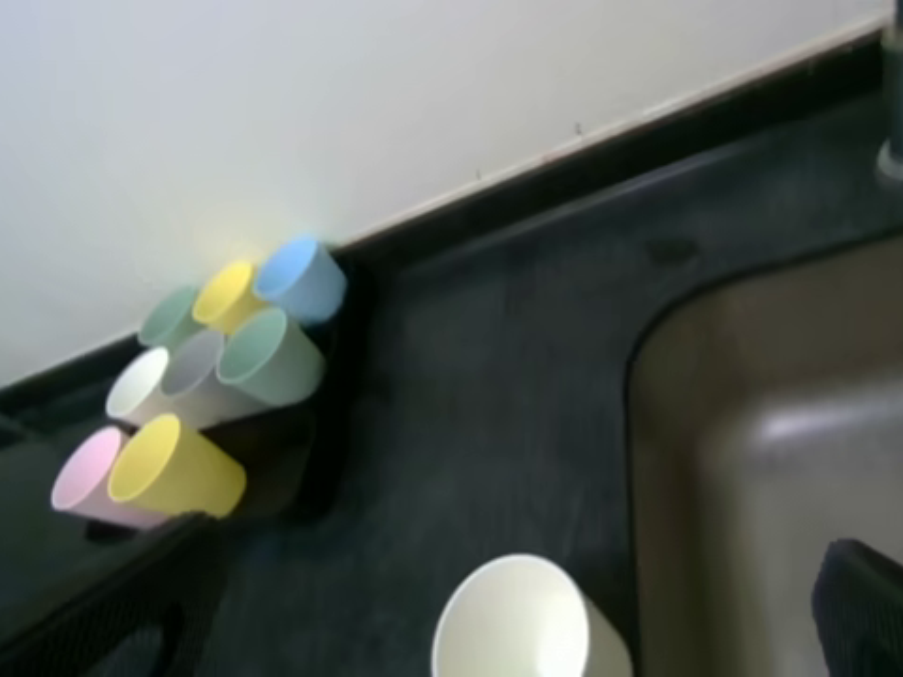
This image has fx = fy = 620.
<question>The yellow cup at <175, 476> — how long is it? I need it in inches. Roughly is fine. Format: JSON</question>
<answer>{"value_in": 4}</answer>
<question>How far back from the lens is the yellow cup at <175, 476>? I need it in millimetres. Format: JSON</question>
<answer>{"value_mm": 491}</answer>
